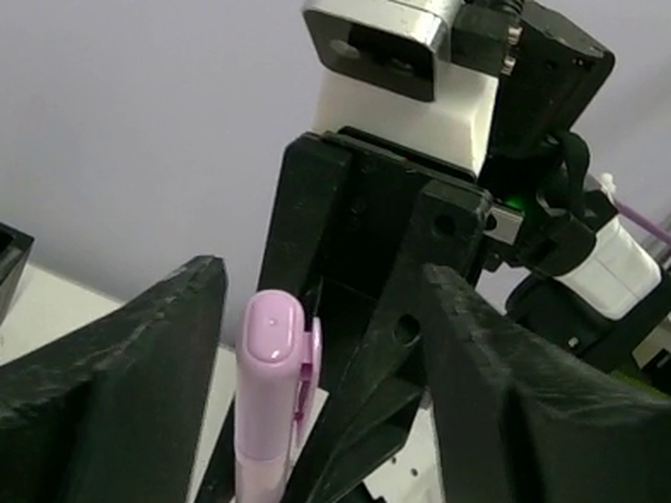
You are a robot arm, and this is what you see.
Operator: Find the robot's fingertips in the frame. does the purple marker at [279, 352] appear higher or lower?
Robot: lower
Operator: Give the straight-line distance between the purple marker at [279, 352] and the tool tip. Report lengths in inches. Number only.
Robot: 0.7
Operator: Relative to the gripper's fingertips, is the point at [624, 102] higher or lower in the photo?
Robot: higher
